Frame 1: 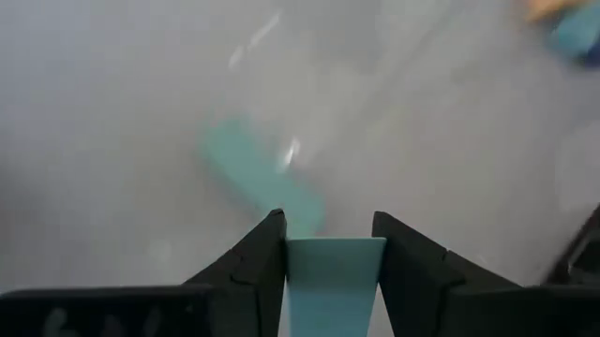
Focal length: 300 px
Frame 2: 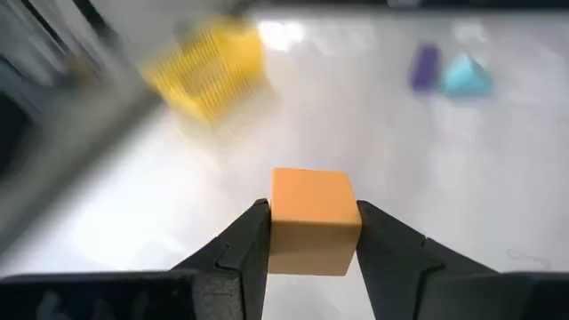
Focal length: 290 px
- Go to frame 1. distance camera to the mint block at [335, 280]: 9 centimeters.
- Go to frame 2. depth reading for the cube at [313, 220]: 9 centimeters.
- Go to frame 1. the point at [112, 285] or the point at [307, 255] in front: The point at [307, 255].
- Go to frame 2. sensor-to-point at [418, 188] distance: 26 centimeters.
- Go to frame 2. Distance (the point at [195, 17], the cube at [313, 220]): 319 centimeters.
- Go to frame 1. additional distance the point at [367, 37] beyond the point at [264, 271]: 14 centimeters.
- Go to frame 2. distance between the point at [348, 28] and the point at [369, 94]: 17 centimeters.
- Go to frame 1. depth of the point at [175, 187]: 19 centimeters.
